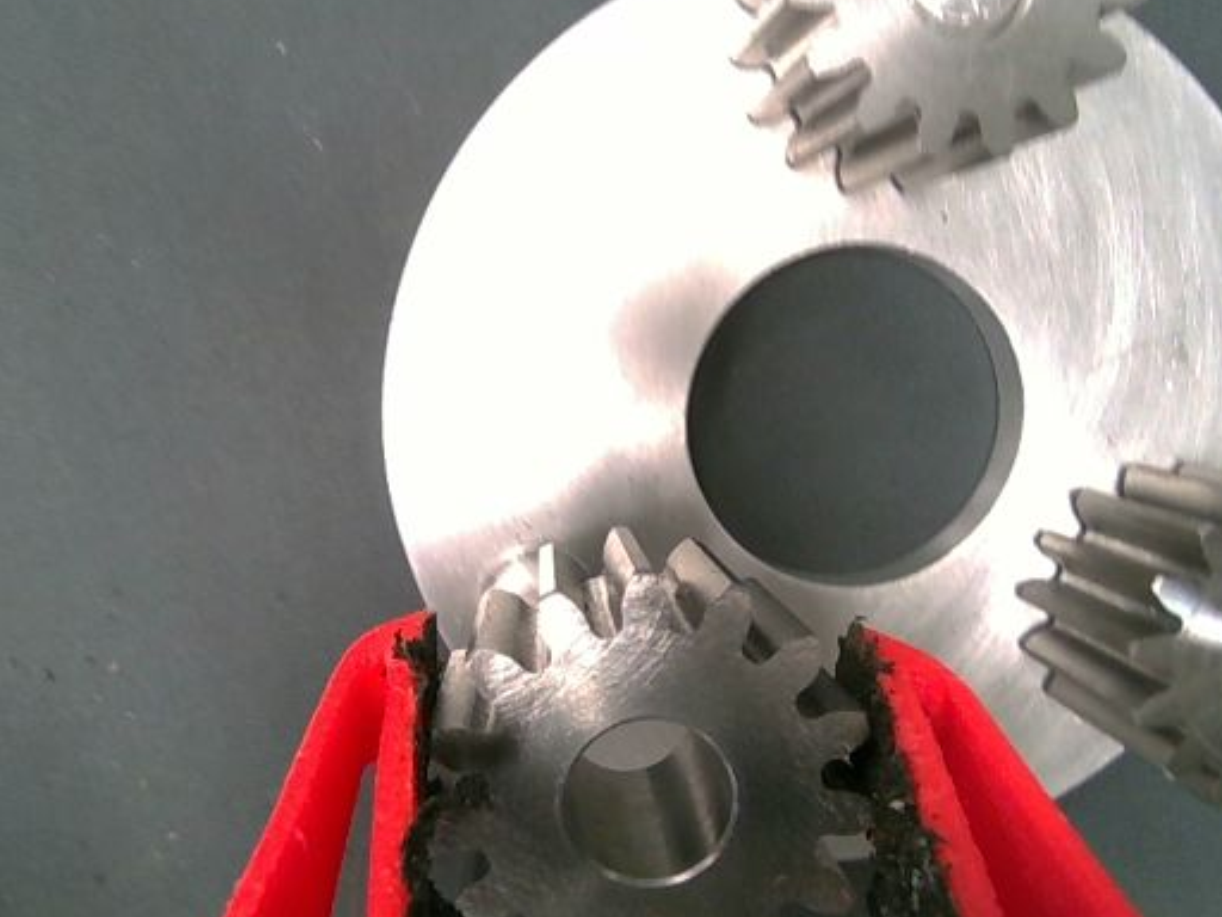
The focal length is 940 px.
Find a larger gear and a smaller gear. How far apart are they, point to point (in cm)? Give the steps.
Larger gear: at (662, 856), depth ≈ 8.4 cm
Smaller gear: at (1165, 645), depth ≈ 11.5 cm
Difference in the image plane ≈ 6.8 cm
Depth difference = 11.5 - 8.4 = 3.1 cm
Distance = √(difference in the image plane² + depth difference²) = √(6.8² + 3.1²) = 7.5 cm
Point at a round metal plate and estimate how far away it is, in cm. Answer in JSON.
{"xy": [614, 204], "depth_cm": 13.0}
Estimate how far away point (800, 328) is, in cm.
14.0
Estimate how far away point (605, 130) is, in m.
0.129
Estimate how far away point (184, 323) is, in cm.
13.5
